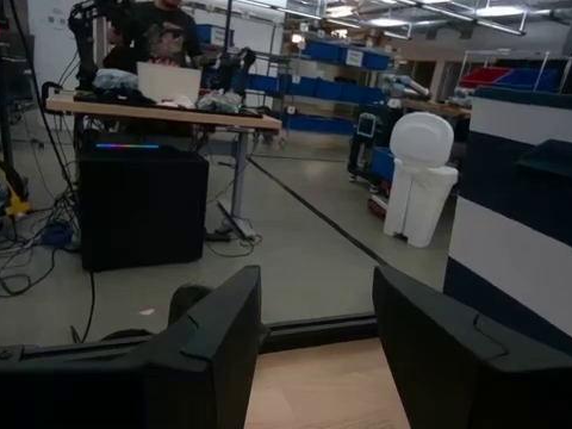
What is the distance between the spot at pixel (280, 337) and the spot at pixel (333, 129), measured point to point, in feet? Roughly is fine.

18ft.

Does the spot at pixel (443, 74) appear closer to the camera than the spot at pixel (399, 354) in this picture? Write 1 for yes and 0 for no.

0

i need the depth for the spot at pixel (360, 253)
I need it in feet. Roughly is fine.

8ft.

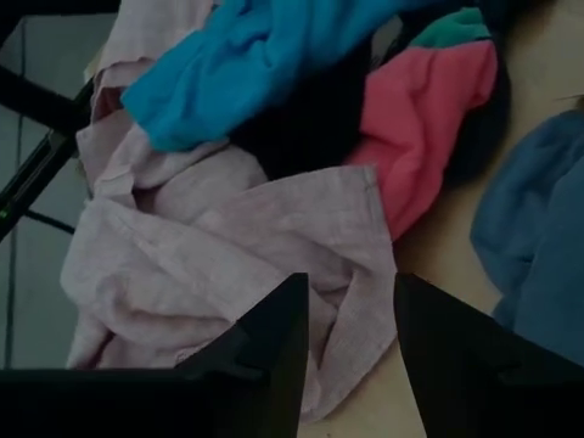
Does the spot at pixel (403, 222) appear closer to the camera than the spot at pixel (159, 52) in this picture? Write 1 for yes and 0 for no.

1

